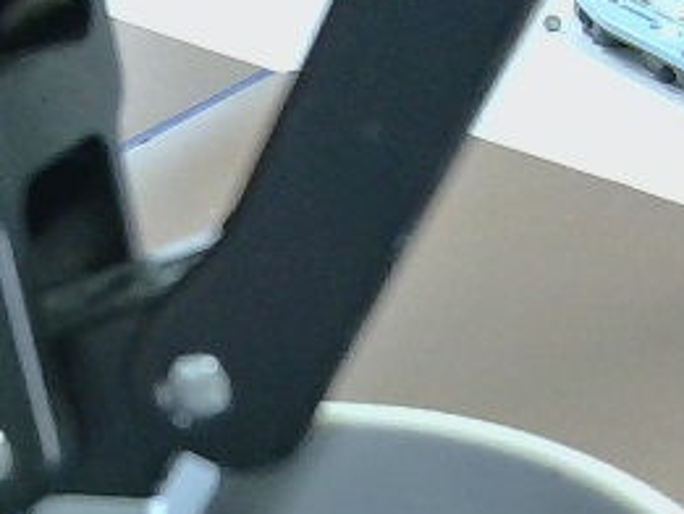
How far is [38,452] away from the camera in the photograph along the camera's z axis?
10.0 centimetres

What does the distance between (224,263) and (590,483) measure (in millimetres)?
53

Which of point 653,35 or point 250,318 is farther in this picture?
point 653,35

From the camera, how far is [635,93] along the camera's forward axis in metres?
1.025

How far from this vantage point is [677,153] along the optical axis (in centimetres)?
94.0

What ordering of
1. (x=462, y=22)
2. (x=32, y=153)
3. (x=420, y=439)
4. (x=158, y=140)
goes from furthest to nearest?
(x=158, y=140) → (x=420, y=439) → (x=32, y=153) → (x=462, y=22)

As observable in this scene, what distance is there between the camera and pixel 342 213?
88 mm

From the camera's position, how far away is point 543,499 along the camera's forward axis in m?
0.131

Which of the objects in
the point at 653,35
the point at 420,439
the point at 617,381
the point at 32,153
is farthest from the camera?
the point at 653,35

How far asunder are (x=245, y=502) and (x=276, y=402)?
0.151 feet

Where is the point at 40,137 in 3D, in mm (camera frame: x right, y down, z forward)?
(-26, -10, 103)

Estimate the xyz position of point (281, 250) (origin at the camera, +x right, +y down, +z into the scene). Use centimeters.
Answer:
(-0.5, 0.0, 9.1)

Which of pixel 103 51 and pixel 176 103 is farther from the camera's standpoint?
pixel 176 103

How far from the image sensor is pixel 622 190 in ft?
2.220

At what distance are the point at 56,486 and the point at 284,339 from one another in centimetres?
2.6

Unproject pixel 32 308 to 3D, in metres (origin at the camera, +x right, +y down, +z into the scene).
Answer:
(-0.025, 0.004, 0.097)

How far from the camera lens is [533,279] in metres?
0.599

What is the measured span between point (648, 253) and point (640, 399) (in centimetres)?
11.9

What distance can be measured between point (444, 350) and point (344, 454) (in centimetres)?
40.9

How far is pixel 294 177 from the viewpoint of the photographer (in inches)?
3.45

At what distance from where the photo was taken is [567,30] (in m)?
1.131
